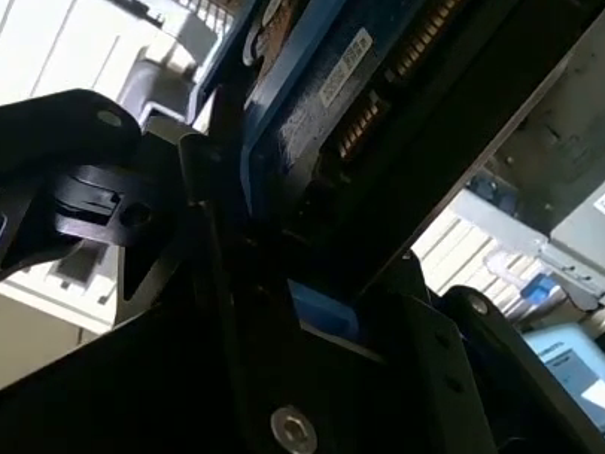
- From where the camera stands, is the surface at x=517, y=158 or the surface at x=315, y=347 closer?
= surface at x=315, y=347
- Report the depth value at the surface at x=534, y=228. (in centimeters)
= 35.9
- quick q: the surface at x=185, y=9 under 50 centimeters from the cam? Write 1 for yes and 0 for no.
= 1
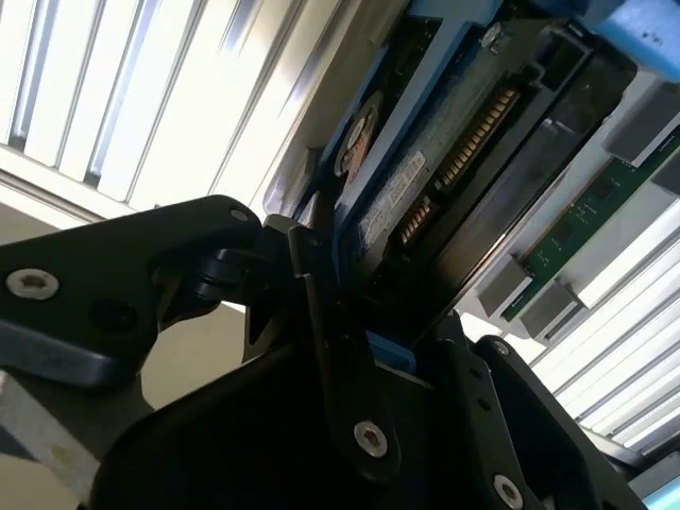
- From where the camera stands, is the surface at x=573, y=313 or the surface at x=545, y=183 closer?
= surface at x=545, y=183
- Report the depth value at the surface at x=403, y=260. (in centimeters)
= 10.6
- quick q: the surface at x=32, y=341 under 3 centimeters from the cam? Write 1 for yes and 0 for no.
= 0
